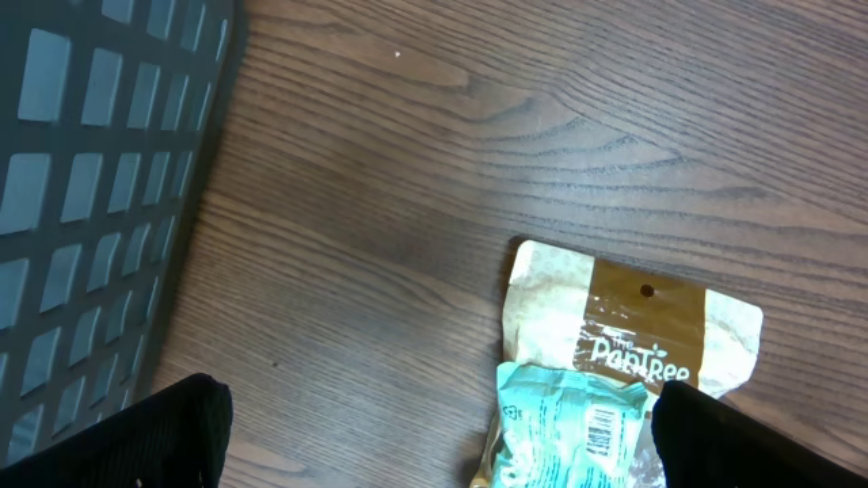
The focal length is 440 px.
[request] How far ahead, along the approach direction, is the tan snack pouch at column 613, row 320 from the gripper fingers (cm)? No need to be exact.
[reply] Around 13cm to go.
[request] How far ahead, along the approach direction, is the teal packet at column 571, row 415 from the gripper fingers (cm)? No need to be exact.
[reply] Around 10cm to go.
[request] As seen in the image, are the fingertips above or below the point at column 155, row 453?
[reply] The fingertips appear above the point at column 155, row 453 in the image.
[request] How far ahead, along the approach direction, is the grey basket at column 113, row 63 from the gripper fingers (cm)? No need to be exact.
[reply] Around 9cm to go.
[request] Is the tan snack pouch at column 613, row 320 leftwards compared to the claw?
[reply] No
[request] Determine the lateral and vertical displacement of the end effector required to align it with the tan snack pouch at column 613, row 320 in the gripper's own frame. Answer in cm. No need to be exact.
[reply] Move 10cm to the right and 7cm down.
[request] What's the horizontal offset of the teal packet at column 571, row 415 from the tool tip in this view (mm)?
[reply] Approximately 74mm to the right.
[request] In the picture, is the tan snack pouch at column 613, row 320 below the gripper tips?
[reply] No.
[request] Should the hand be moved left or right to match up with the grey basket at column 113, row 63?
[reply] The answer is left.
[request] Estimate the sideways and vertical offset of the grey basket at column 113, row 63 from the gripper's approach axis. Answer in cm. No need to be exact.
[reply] The gripper should go 11cm to the left and 6cm up.
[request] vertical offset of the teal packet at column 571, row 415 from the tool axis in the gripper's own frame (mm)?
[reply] It's 114mm down.
